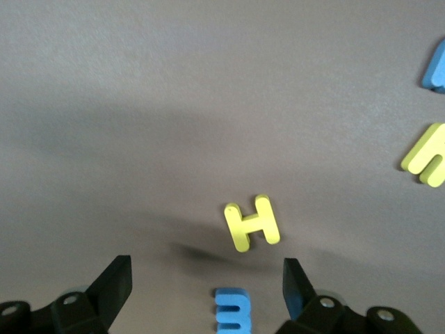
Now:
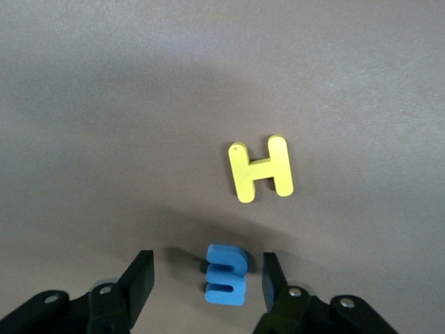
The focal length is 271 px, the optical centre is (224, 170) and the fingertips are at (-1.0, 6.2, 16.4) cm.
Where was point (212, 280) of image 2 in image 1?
[221, 320]
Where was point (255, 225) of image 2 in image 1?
[253, 269]
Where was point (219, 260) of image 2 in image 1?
[226, 302]
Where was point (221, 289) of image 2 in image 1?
[230, 327]
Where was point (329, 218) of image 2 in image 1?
[313, 256]
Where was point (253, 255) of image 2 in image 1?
[254, 295]
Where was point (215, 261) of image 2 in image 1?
[223, 303]
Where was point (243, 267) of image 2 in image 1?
[247, 307]
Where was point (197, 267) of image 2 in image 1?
[208, 309]
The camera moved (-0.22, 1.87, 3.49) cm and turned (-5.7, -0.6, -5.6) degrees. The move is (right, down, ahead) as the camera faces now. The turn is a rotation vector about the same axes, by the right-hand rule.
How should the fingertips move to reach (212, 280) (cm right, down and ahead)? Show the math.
In image 1: (221, 320)
Lens distortion: small
With the camera's turn undone = (221, 320) rotated by (5.7, 0.6, 5.6) degrees = (211, 286)
Parallax in y = 286 - 280 = 6 px, too small to triangulate
Estimated depth ≈ 15.4 cm
Right of the camera = (x - centre x) · depth / focal length = (212 - 224) · 15.4 / 271 = -0.7 cm
Down from the camera = (y - centre y) · depth / focal length = (280 - 170) · 15.4 / 271 = 6.3 cm
From the fingertips = (right, down, depth) - fingertips = (-0.7, 6.3, 15.4) - (-1.0, 6.2, 16.4) = (0.3, 0.1, -1.0) cm
Is that point where the fingertips would close? yes
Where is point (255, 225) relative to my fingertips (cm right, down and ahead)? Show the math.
In image 1: (253, 269)
Lens distortion: small
With the camera's turn undone = (253, 269) rotated by (5.7, 0.6, 5.6) degrees = (247, 242)
Parallax in y = 242 - 225 = 17 px
Pixels from centre = 242 - 170 = 72 px
Depth = (focal length · move down - pixels from centre · move ahead) / parallax = (271 · 1.87 - 72 · 3.49) / 17 = (506.77 - 251.28) / 17 = 255.49 / 17 = 15.0 cm
Right of the camera = (x - centre x) · depth / focal length = (255 - 224) · 15.0 / 271 = 1.7 cm
Down from the camera = (y - centre y) · depth / focal length = (225 - 170) · 15.0 / 271 = 3.0 cm
From the fingertips = (right, down, depth) - fingertips = (1.7, 3.0, 15.0) - (-1.0, 6.2, 16.4) = (2.7, -3.2, -1.4) cm
Is that point where the fingertips would close? no
